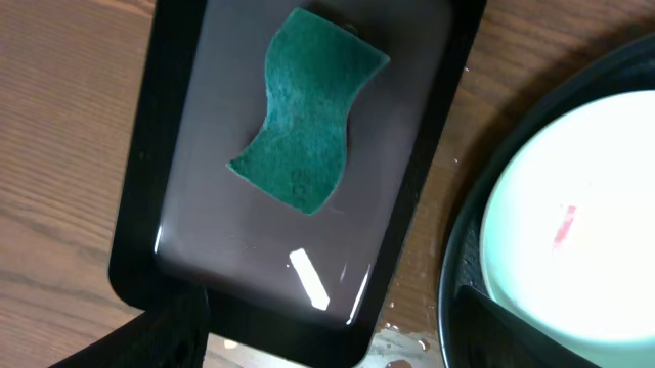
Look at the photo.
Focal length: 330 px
Operator: Find out if the green sponge is farther than 500 mm from the camera
Yes or no?
Robot: No
Operator: What's the distance from my viewpoint to the surface at (329, 255)?
Robot: 253 mm
Operator: Quick one: depth of the surface at (425, 81)?
Robot: 227 mm
